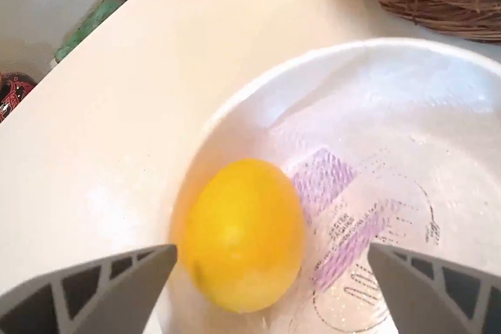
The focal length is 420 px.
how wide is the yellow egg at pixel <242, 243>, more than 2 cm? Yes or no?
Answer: yes
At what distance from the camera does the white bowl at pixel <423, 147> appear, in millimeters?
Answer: 166 mm
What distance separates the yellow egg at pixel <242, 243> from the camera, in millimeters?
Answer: 134 mm
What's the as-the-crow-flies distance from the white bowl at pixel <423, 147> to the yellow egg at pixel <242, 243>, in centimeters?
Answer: 8.3 cm
